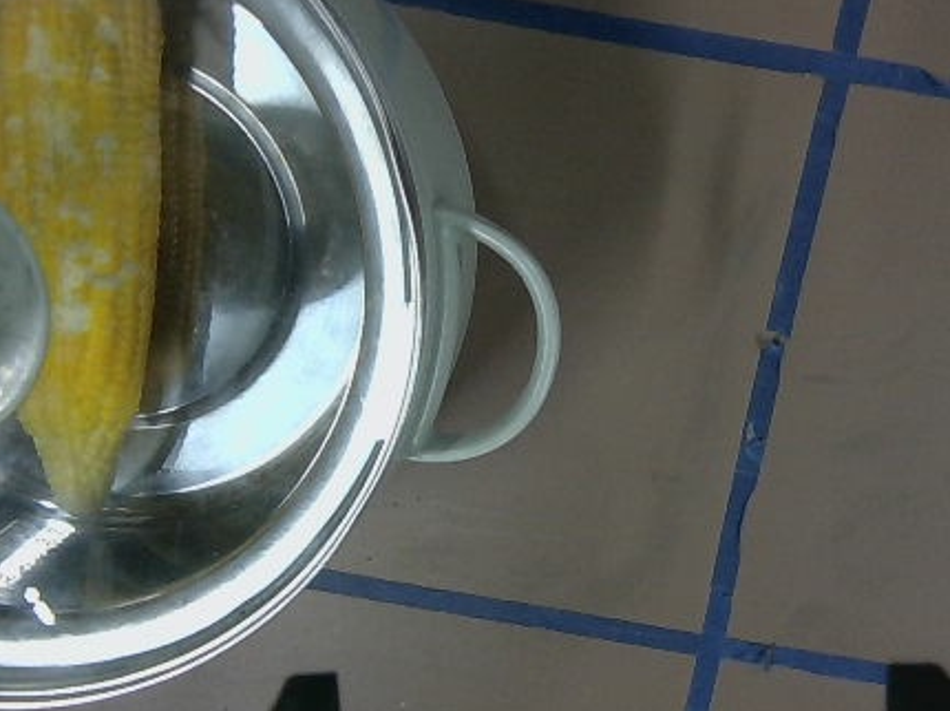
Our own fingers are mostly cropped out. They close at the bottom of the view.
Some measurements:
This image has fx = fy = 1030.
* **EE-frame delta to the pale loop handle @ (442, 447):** left: 0.038 m, then up: 0.013 m, then forward: 0.128 m
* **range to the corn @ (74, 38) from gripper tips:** 0.247 m
